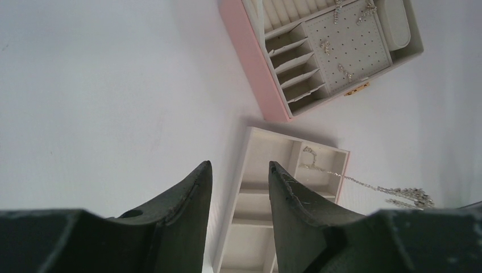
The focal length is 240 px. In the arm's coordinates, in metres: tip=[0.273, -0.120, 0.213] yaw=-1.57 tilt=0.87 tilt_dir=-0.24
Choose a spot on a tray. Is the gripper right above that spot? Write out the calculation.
Tray: pixel (267, 153)
Where the gripper would land: (201, 143)
Error right in the picture ≈ 0.099 m
Error up in the picture ≈ -0.017 m
Picture right, in the arm's axes = (cos(yaw), sin(yaw)) = (cos(-1.57), sin(-1.57)) = (0.001, -1.000)
Picture up, in the arm's axes = (-sin(yaw), cos(yaw)) = (1.000, 0.001)
Move = error right × picture right + error up × picture up = 0.099 × (0.001, -1.000) + (-0.017) × (1.000, 0.001) = (-0.017, -0.099) m
Target = tip + move = (0.273, -0.120) + (-0.017, -0.099) = (0.256, -0.219) m
Distance to move = √((-0.017)² + (-0.099)²) = 0.100 m
Lined up (within 0.02 m)? 0.100 ≥ 0.02, so no
